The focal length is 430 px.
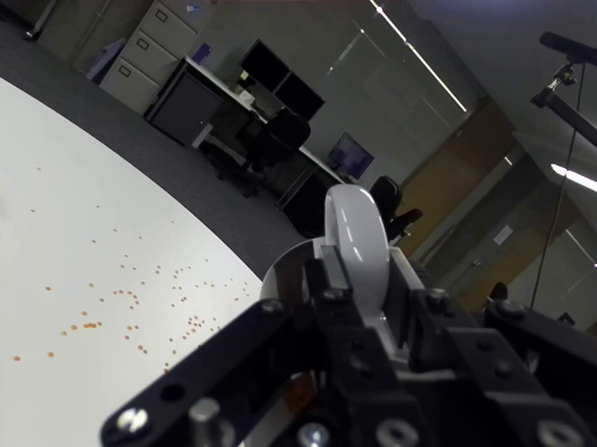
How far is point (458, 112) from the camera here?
5586 millimetres

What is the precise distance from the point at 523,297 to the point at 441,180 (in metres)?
2.25

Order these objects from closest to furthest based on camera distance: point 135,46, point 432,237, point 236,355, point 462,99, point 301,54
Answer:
point 236,355 → point 135,46 → point 301,54 → point 462,99 → point 432,237

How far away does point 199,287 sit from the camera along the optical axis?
556mm

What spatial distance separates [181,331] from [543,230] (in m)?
6.70

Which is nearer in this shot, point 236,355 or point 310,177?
point 236,355

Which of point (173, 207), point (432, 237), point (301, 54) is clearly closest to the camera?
point (173, 207)

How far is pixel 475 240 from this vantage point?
6.10 metres

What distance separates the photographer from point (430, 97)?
5.40m

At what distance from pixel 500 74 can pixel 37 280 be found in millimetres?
5337

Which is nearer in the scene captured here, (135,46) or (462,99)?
(135,46)

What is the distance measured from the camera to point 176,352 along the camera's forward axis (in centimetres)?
41.6

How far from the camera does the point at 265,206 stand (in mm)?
4568

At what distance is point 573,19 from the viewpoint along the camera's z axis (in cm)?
321.5

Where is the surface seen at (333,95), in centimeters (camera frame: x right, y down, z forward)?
(39.9, -150.2, 502.4)

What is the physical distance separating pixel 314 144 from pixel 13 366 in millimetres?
5033

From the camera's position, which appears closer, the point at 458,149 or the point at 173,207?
the point at 173,207

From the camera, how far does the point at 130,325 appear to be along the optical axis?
399mm

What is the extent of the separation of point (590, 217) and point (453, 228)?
1.79 metres

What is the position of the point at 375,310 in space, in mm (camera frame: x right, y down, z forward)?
(27, 32, 155)

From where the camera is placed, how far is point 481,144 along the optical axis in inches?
225.33

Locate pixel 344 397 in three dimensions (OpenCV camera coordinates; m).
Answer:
(0.009, 0.033, 0.080)

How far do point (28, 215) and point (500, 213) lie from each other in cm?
637.9
